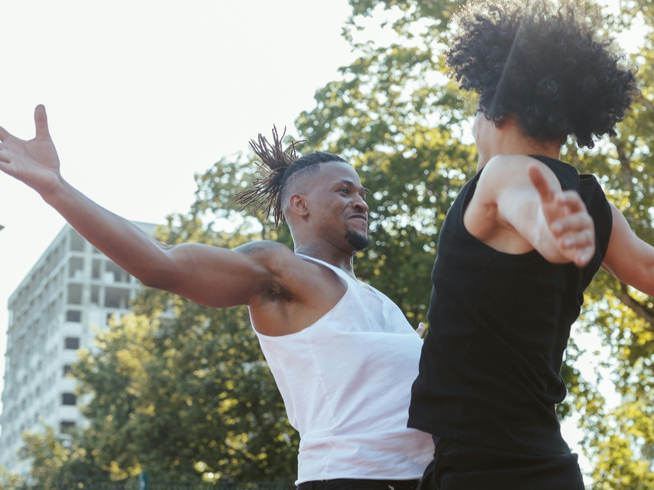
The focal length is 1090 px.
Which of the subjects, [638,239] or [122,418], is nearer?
[638,239]

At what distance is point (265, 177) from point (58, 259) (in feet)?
257

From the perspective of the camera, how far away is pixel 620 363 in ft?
61.4

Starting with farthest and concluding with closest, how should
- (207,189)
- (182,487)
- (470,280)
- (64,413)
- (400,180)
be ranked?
(64,413) > (207,189) > (400,180) > (182,487) > (470,280)

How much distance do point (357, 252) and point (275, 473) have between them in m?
23.2

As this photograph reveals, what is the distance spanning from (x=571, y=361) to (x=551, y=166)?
55.2 ft

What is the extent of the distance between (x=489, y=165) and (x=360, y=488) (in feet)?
2.92

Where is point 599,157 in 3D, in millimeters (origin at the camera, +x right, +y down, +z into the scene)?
(4477, -1438, 17611)

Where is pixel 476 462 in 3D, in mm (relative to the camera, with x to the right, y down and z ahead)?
(281, 409, 2034)

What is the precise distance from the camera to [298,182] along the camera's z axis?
318 cm

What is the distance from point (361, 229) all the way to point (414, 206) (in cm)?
1576

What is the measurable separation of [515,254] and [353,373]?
0.74 m

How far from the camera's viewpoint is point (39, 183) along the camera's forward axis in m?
2.42

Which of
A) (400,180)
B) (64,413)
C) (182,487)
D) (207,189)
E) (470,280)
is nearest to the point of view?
(470,280)

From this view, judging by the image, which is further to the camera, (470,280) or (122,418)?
(122,418)

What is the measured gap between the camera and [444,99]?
1885cm

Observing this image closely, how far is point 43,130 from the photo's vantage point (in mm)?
2551

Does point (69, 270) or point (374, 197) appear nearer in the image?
point (374, 197)

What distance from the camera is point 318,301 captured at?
2742 mm

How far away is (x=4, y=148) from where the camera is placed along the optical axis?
2.48m

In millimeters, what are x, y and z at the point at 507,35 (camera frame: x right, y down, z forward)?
(383, -447, 2299)

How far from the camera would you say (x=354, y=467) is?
256cm

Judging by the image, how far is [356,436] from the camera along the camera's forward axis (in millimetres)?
2598
